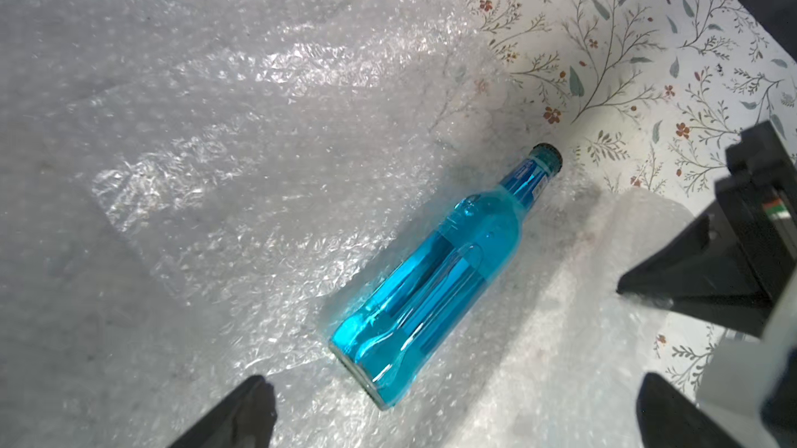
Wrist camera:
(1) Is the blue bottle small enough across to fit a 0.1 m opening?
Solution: yes
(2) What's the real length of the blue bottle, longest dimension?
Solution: 0.205 m
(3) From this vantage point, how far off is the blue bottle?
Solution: 0.212 m
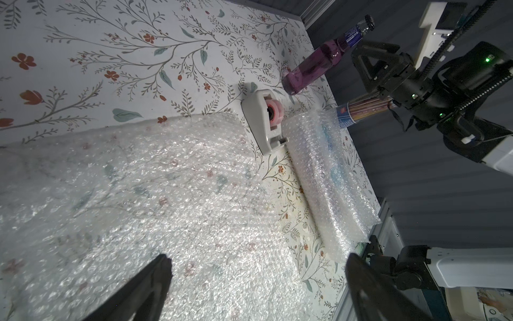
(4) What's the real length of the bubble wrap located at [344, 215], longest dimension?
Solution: 0.285 m
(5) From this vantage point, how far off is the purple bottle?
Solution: 0.391 m
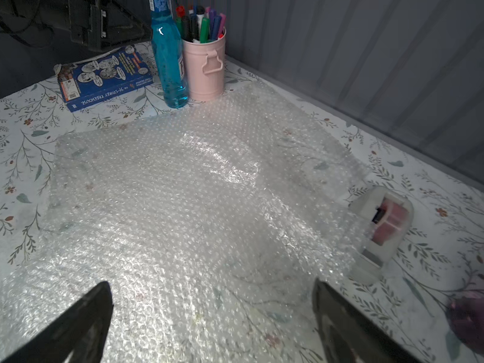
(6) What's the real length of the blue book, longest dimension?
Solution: 0.188 m
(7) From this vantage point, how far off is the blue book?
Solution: 0.459 m
